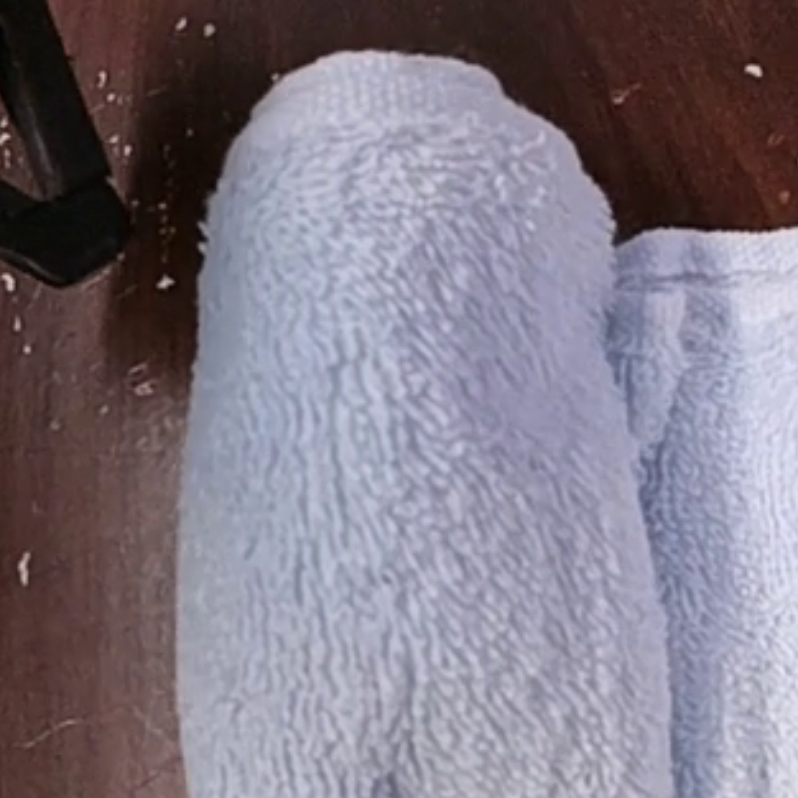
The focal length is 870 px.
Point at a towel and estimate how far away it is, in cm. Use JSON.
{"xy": [421, 661], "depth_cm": 8.1}
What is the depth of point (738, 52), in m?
0.132
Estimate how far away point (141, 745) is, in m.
0.144
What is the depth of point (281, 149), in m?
0.095
